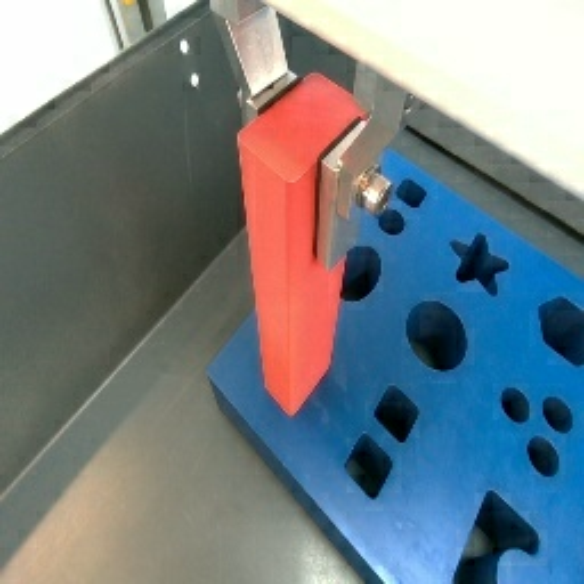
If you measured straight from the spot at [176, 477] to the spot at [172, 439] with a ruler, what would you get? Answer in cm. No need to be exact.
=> 2
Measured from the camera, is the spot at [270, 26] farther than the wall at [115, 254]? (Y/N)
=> N
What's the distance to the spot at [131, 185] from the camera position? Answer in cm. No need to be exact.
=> 26
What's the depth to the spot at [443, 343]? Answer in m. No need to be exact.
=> 0.28
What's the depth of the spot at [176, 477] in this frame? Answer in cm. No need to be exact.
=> 26
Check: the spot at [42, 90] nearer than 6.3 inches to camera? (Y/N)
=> N
